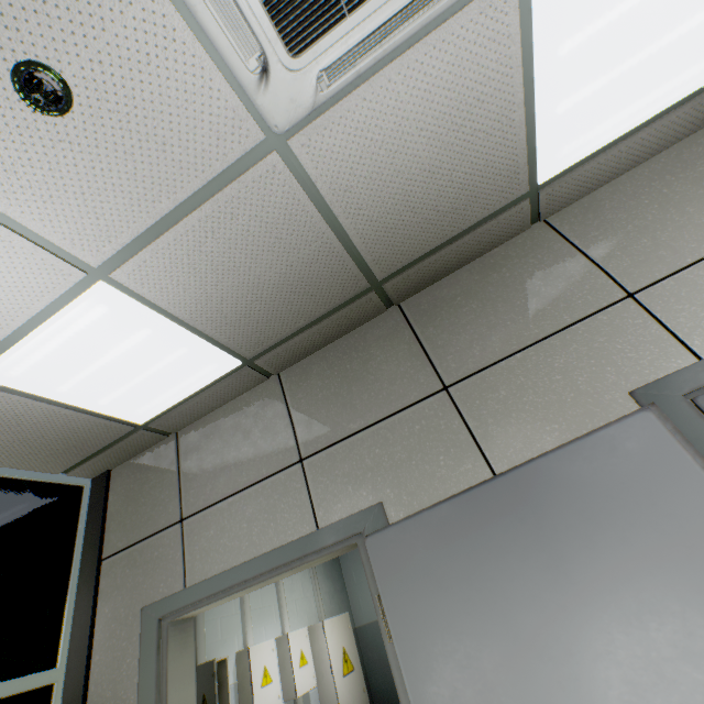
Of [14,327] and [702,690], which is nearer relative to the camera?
[702,690]

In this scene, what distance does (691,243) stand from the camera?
1.72m

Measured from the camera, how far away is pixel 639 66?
5.12 ft

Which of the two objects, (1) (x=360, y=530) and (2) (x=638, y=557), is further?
(1) (x=360, y=530)

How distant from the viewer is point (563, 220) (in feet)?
6.81

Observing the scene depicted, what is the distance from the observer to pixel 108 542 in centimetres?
262

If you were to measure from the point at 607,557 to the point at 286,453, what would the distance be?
166 cm

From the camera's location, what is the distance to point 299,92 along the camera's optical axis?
4.02ft

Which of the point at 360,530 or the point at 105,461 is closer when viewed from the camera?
the point at 360,530

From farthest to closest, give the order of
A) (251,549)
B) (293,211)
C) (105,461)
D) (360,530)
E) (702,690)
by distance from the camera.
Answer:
(105,461), (251,549), (360,530), (293,211), (702,690)

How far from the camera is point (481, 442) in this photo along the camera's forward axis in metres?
1.76

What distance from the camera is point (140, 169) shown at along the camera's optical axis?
1313 millimetres

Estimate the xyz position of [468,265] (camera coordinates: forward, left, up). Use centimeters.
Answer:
(224, -74, 55)

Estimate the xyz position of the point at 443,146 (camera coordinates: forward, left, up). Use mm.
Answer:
(1587, -414, 925)

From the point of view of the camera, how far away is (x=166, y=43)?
3.52 feet

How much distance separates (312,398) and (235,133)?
5.03 feet

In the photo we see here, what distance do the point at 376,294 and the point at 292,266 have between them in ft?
2.00

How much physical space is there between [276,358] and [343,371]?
0.48 meters

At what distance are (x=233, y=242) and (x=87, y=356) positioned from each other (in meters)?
1.09

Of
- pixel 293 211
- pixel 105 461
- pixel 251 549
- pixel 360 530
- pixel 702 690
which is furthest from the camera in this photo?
pixel 105 461

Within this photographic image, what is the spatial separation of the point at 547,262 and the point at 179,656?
3134 mm

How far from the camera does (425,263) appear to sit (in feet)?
6.98

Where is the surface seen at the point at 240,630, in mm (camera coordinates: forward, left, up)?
(3355, 1064, -2658)
